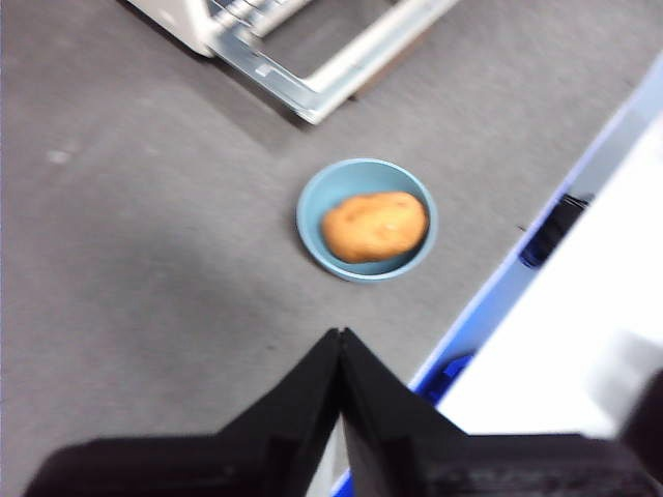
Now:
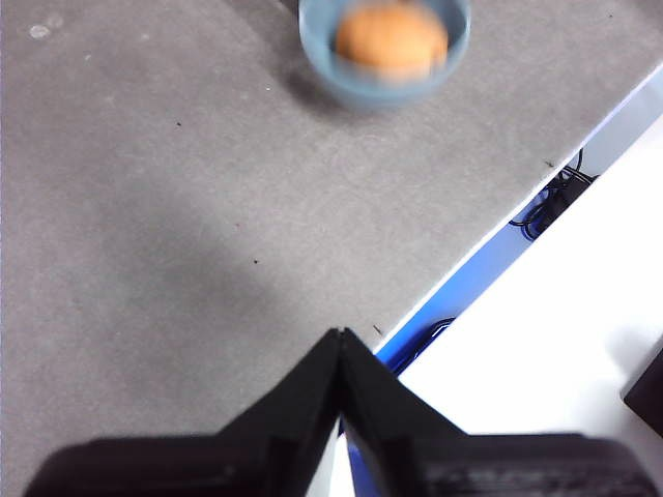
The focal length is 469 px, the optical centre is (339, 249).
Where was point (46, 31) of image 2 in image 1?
[65, 155]
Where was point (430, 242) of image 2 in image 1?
[422, 312]
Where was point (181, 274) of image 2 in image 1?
[206, 367]
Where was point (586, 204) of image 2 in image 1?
[558, 261]
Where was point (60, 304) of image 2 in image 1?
[103, 406]
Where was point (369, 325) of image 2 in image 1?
hidden
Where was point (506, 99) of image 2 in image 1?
[476, 172]
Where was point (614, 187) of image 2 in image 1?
[581, 243]
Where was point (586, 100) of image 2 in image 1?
[548, 164]
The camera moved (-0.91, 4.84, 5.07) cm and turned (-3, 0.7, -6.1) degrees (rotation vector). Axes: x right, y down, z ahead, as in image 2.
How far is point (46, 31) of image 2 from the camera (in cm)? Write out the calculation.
Same point in image 1: (65, 155)
Lens distortion: small
With the camera's turn undone = (65, 155) rotated by (3, -0.7, 6.1) degrees = (67, 99)
Parallax in y = 99 - 31 = 68 px
Pixels from centre = 99 - 249 = -150 px
Depth = (focal length * move down - pixels from centre * move ahead) / parallax = (469 * 4.84 - (-150) * 5.07) / 68 = (2269.96 - (-760.5)) / 68 = 3030.46 / 68 = 44.6 cm
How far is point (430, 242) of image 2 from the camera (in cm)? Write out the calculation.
Same point in image 1: (422, 312)
Lens distortion: small
With the camera's turn undone = (422, 312) rotated by (3, -0.7, 6.1) degrees = (410, 295)
Parallax in y = 295 - 242 = 53 px
Pixels from centre = 295 - 249 = 46 px
Depth = (focal length * move down - pixels from centre * move ahead) / parallax = (469 * 4.84 - 46 * 5.07) / 53 = (2269.96 - 233.22) / 53 = 2036.74 / 53 = 38.4 cm
